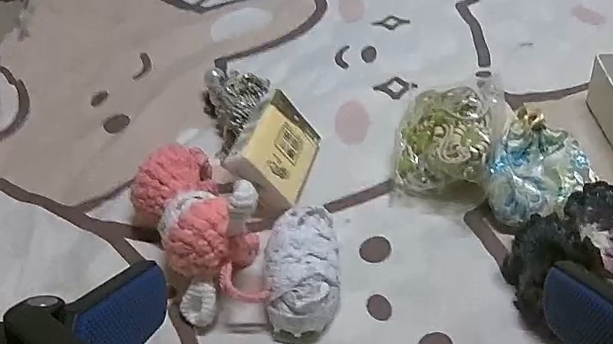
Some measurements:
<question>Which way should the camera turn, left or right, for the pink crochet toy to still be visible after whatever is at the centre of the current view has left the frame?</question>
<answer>left</answer>
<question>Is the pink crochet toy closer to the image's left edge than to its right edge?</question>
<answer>yes</answer>
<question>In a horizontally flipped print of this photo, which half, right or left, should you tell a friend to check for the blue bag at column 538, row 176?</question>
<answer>left</answer>
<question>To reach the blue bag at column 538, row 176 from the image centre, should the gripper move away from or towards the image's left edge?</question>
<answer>away from</answer>
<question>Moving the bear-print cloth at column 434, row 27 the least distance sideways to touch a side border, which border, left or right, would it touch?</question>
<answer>right</answer>
